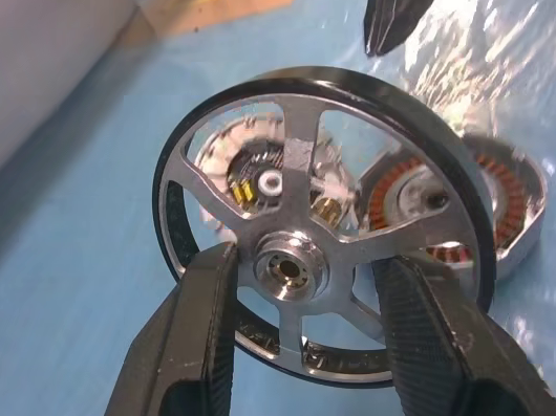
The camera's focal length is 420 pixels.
The distance from the camera to pixel x=76, y=263 is 349 millimetres.
Of pixel x=169, y=238 and pixel x=295, y=192, the more distant from the viewpoint is pixel x=169, y=238.
Ranking pixel x=470, y=409 and pixel x=243, y=9 by depth, the farther comes out as pixel x=243, y=9.
The distance from the camera to pixel x=243, y=265 comes out to 101 millimetres.
From the lens, pixel x=285, y=146 is about 86 millimetres away.
The actual distance between pixel x=76, y=263 and pixel x=243, y=265 is close to 301 millimetres.
